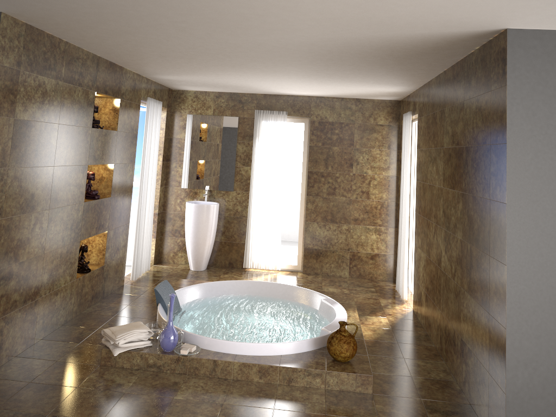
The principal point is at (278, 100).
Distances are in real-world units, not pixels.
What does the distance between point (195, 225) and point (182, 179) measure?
2.58 feet

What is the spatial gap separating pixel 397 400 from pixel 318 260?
10.9 feet

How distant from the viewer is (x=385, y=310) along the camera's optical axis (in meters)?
5.17

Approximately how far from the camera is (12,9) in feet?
10.3

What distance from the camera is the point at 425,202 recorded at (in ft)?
15.9

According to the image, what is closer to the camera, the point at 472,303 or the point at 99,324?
the point at 472,303

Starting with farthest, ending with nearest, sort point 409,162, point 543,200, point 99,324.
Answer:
1. point 409,162
2. point 99,324
3. point 543,200

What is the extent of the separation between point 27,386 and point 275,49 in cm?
296

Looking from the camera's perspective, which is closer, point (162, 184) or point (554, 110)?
point (554, 110)

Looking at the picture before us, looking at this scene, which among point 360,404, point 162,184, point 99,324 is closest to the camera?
point 360,404

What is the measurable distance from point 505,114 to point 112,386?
315 cm

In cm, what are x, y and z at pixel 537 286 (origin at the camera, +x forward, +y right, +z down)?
(273, 151, 108)

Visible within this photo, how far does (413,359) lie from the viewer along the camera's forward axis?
3934 millimetres

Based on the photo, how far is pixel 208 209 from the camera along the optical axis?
6.35 m

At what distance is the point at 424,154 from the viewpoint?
16.5 ft

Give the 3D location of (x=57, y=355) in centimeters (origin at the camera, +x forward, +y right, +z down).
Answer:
(361, -169, 196)

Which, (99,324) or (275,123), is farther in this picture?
(275,123)

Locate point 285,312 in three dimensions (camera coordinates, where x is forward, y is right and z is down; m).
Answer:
(4.67, 0.07, 2.11)

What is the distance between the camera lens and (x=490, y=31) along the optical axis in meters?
3.00

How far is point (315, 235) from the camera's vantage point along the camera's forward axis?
658 cm

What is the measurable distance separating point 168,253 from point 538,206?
5270 mm

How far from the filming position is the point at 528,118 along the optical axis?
9.32 feet

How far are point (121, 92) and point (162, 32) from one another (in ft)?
6.33
